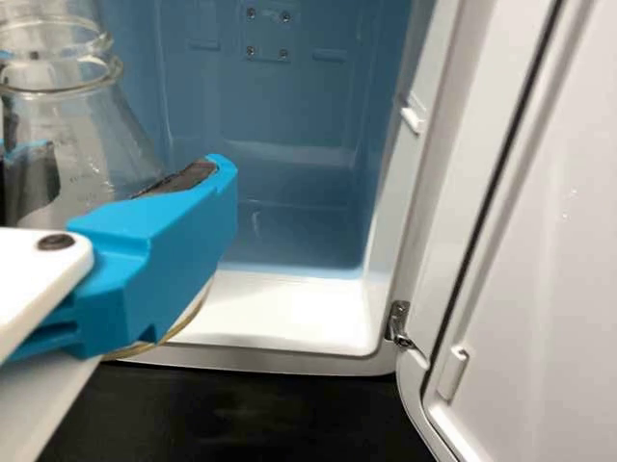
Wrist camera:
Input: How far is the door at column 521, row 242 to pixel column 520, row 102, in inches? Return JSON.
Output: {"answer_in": 2.3}
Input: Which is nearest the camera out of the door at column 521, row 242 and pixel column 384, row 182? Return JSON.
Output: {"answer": "door at column 521, row 242"}
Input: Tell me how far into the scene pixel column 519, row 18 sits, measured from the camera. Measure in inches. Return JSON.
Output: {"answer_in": 6.5}
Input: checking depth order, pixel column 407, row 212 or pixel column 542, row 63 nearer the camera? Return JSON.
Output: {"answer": "pixel column 542, row 63"}
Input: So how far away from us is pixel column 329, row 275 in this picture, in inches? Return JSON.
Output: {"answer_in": 14.0}
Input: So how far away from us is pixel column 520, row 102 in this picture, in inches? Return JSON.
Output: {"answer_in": 6.6}
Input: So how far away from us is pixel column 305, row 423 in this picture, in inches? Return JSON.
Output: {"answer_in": 10.7}
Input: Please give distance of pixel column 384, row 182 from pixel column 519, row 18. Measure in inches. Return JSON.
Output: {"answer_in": 5.7}
